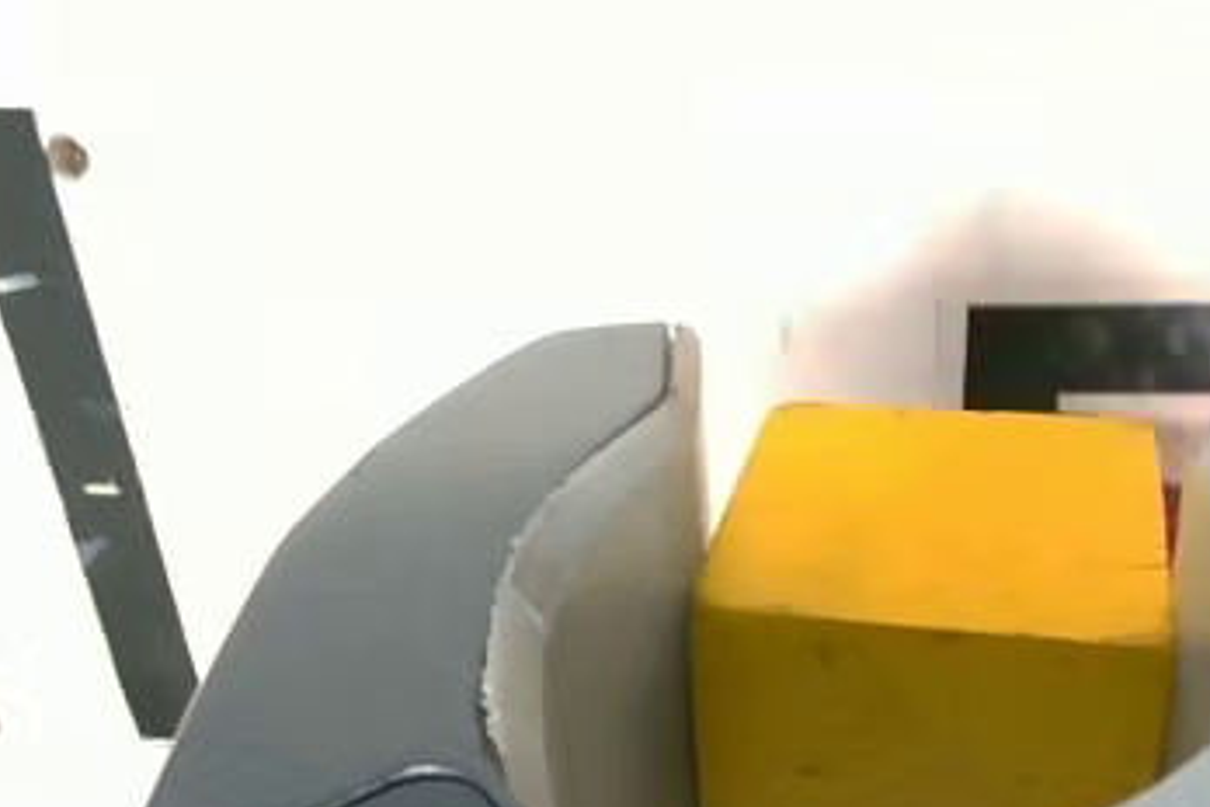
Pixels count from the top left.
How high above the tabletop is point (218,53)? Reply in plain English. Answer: Its height is 0.0cm.
